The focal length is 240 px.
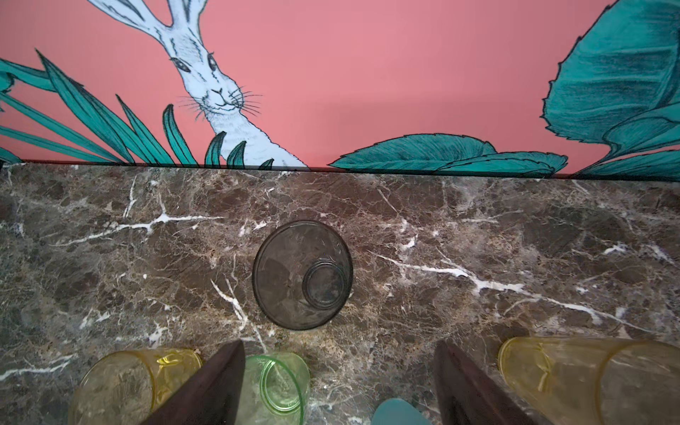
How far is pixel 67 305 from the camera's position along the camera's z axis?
0.352 metres

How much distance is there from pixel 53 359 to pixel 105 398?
17.8 centimetres

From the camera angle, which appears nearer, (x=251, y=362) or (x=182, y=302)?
(x=251, y=362)

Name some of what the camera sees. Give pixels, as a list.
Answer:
- smoky dark glass (302, 273)
- tall yellow glass (589, 379)

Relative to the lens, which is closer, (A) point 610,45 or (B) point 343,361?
(A) point 610,45

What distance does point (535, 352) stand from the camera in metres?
0.218

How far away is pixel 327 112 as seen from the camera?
28.9 cm

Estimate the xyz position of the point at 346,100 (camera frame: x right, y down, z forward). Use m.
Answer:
(0.011, -0.127, 0.271)

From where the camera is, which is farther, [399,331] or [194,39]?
[399,331]

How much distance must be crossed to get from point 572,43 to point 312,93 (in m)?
0.233

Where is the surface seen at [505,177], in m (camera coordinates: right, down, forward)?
(0.244, -0.057, 0.345)

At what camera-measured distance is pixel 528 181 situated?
0.339 m

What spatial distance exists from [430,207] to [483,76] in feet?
0.522

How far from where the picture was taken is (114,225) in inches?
15.13

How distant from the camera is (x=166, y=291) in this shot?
34.3cm

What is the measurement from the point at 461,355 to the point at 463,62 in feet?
0.788

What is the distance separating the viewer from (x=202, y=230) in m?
0.366

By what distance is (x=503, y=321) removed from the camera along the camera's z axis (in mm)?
291
